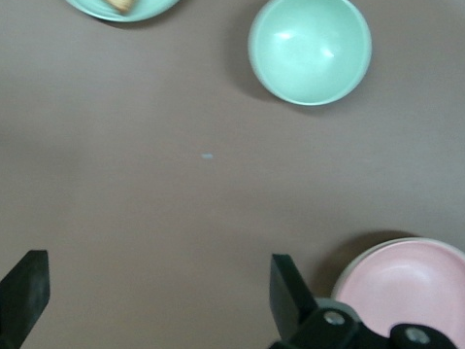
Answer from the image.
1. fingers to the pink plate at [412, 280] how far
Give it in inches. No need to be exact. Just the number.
17
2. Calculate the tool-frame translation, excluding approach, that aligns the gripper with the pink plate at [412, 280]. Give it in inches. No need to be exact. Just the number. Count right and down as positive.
[12, 6]
